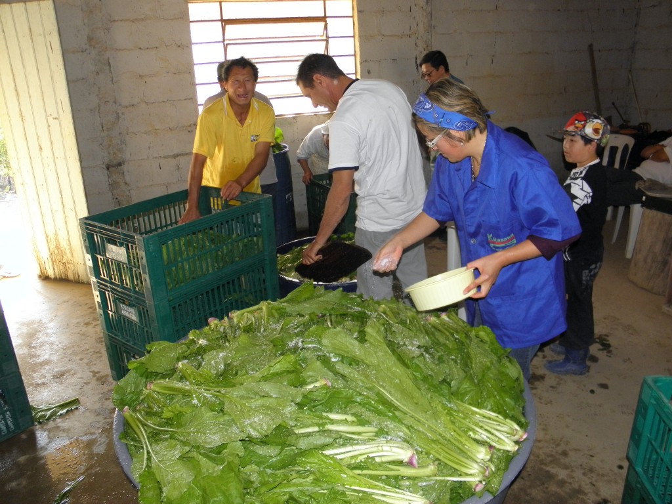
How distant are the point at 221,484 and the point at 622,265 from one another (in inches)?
214

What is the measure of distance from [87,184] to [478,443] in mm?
4798

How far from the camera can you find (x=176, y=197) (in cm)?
369

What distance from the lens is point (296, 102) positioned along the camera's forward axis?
666 centimetres

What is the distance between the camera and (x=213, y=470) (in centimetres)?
148

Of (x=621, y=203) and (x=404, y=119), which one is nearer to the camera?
(x=404, y=119)

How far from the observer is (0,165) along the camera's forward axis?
27.9 ft

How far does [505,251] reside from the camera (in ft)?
6.98

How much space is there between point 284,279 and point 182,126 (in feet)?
9.29

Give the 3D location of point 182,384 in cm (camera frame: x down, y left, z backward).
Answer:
(42, 49, -171)

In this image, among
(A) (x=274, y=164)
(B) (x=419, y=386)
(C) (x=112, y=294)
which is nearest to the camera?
(B) (x=419, y=386)

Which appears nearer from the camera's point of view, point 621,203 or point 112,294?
point 112,294

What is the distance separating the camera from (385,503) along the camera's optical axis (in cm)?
146

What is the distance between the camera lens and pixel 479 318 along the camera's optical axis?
2.62 m

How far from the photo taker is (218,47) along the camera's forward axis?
19.8 feet

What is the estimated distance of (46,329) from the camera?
480cm

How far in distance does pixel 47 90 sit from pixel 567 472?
5.19 meters

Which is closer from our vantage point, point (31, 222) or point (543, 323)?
point (543, 323)

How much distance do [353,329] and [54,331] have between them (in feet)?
12.4

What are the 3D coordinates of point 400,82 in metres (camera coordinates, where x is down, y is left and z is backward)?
(-2.13, -0.81, -6.74)

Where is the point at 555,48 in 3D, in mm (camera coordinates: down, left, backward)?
(-3022, -3256, -7969)

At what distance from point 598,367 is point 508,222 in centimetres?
233

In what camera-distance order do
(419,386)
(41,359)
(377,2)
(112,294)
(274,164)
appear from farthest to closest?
1. (377,2)
2. (274,164)
3. (41,359)
4. (112,294)
5. (419,386)
